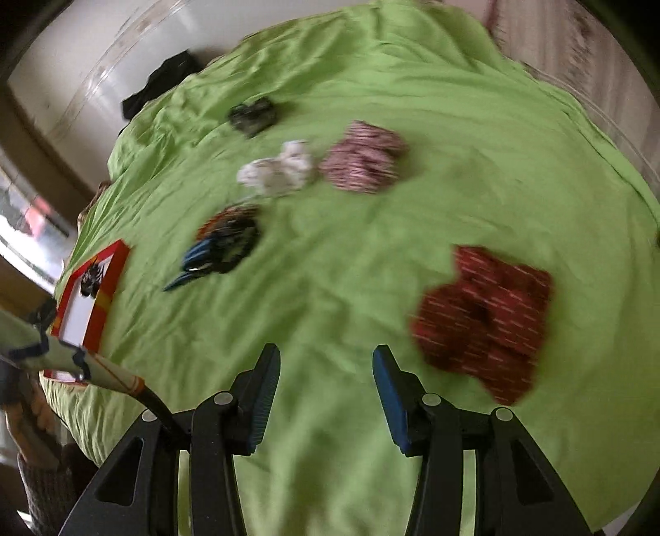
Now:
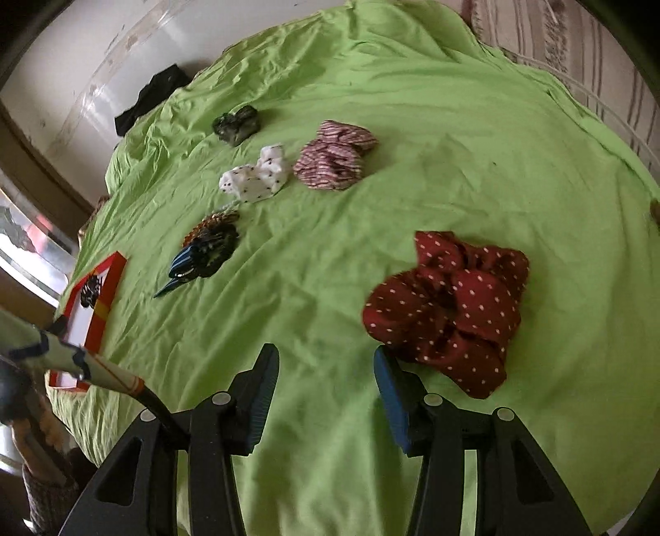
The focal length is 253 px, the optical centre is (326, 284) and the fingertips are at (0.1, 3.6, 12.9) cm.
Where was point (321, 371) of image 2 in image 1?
[359, 378]
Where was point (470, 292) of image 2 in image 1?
[505, 308]
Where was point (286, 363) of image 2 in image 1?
[320, 368]
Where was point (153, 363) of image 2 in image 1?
[164, 362]
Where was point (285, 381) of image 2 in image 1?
[320, 387]
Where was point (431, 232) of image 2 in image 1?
[467, 247]
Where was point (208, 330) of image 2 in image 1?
[232, 330]
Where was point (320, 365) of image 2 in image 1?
[358, 371]
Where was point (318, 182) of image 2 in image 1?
[348, 183]
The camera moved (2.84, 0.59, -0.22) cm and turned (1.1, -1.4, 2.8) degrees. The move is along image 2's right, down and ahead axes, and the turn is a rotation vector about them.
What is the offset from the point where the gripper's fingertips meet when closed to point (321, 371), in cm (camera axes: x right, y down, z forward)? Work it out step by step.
In image 1: (359, 378)
Lens distortion: small
With the camera's turn undone = (359, 378) rotated by (-1.1, 1.4, -2.8) degrees = (370, 382)
Parallax in x = 370 − 321 = 49 px
Pixels from centre = 370 − 326 = 44 px
Depth = (focal length × move right − pixels from centre × move ahead) ÷ parallax = (253 × 2.84 − 44 × (-0.22)) ÷ 49 = (718.52 − (-9.68)) ÷ 49 = 728.2 ÷ 49 = 14.9 cm
Right of the camera ≈ -0.3 cm
Down from the camera ≈ 5.4 cm
Offset = (right, down, depth) − fingertips = (-0.3, 5.4, 14.9) − (0.1, 3.6, 12.9) = (-0.4, 1.8, 2.0) cm
Is that point where the fingertips would close? no
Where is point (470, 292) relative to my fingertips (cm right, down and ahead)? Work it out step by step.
In image 1: (505, 308)
Lens distortion: too large to triangulate
Estimated depth ≈ 10.4 cm
Right of the camera ≈ 6.7 cm
Down from the camera ≈ 0.4 cm
Offset = (right, down, depth) − fingertips = (6.7, 0.4, 10.4) − (0.1, 3.6, 12.9) = (6.6, -3.2, -2.5) cm
Is that point where the fingertips would close? no
